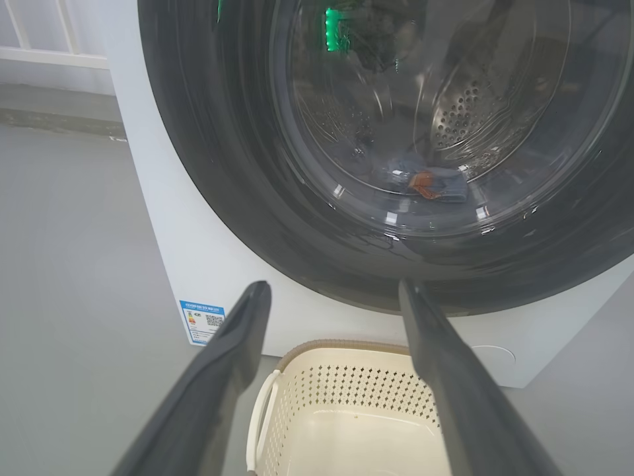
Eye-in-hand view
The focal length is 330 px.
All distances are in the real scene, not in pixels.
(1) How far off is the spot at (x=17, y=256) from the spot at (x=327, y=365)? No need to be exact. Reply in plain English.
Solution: Somewhere around 71 cm.
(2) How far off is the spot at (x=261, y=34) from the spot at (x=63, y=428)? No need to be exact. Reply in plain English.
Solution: Somewhere around 57 cm.
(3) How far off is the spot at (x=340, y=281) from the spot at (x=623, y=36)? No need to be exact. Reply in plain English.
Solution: Somewhere around 33 cm.
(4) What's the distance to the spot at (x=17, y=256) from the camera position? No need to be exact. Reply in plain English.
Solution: Its depth is about 71 cm.
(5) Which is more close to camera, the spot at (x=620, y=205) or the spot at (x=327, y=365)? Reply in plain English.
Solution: That's the spot at (x=620, y=205).
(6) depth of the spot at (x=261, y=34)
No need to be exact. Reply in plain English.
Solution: 26 cm, roughly.
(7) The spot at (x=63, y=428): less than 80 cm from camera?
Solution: yes
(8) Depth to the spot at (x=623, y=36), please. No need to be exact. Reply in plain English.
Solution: It's about 22 cm away.
